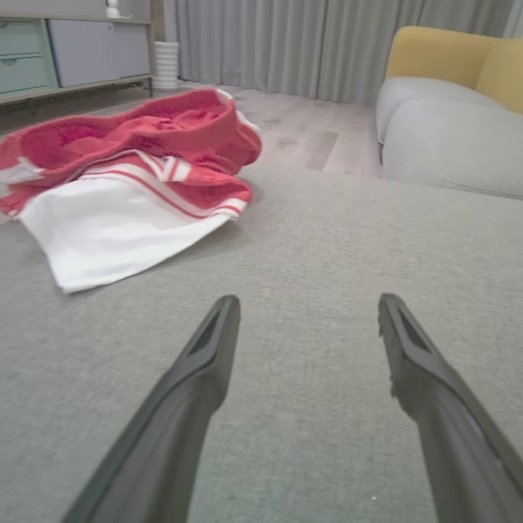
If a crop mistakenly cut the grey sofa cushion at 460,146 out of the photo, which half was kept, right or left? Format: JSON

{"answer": "left"}

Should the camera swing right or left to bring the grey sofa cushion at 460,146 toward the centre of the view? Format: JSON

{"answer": "right"}

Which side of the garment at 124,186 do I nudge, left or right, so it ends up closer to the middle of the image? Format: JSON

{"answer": "left"}

